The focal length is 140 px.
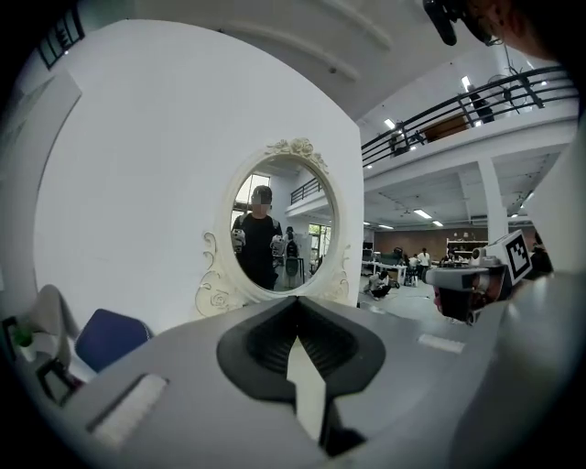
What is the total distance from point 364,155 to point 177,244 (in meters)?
3.896

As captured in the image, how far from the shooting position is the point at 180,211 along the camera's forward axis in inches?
15.17

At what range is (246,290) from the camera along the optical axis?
44.8cm

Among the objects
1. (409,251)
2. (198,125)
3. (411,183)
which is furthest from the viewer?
(409,251)

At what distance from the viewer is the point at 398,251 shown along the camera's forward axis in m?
4.573

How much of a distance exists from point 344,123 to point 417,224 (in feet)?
19.876

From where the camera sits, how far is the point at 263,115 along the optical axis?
490 millimetres

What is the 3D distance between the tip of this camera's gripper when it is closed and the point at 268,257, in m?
0.425

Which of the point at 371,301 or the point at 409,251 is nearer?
the point at 371,301

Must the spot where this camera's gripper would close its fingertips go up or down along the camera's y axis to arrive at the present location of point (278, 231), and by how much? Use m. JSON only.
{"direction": "up", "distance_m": 0.057}

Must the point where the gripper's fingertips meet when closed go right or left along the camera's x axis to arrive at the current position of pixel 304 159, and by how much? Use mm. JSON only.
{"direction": "right", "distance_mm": 38}

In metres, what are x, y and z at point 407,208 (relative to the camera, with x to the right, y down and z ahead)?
(3.681, -0.771, 3.701)

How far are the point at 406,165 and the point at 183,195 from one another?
288.7 centimetres

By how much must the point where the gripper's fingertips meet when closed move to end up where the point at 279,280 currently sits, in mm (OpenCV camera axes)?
(-64, 140, 421)

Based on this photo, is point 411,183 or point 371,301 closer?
point 411,183

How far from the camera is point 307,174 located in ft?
1.956

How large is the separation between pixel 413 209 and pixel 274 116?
5.036 metres

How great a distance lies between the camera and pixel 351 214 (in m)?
0.680

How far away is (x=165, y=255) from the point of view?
1.188 feet

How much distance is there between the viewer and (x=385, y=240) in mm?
4954

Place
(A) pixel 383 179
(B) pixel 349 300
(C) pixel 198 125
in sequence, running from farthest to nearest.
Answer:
(A) pixel 383 179
(B) pixel 349 300
(C) pixel 198 125

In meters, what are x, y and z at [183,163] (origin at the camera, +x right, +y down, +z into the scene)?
(-0.390, -0.244, 0.384)

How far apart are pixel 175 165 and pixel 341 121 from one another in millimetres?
943

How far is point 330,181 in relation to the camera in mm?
609

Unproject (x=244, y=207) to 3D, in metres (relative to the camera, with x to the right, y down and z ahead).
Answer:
(-0.177, -0.089, 0.474)

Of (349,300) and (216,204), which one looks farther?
(349,300)

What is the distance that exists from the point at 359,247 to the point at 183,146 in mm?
926
